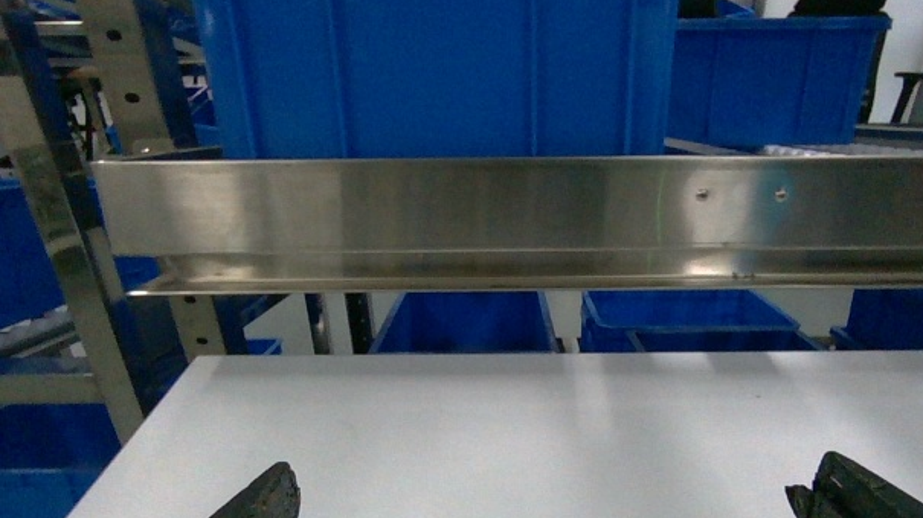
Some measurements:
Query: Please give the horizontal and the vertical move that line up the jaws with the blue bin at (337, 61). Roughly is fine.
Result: left by 5 inches and up by 1 inch
